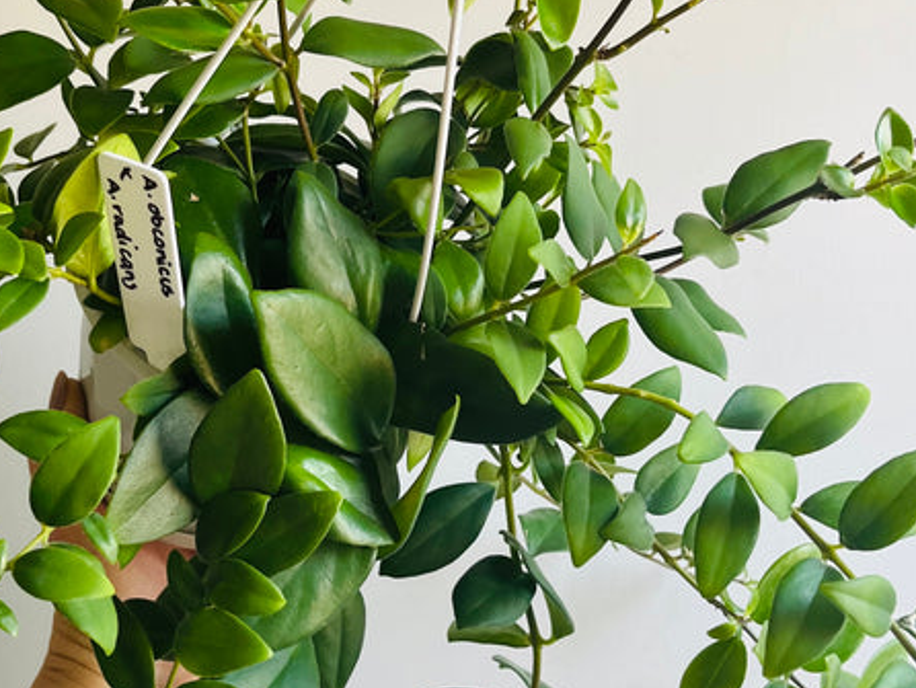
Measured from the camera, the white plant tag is 625 mm away.
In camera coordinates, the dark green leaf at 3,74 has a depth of 674 mm.
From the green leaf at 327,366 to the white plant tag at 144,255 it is 74 mm.
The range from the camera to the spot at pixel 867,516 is 686 mm.
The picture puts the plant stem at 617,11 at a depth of 660 mm.
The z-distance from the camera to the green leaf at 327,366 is 616 mm.
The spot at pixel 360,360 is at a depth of 624 mm.
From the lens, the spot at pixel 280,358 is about 600 mm away.
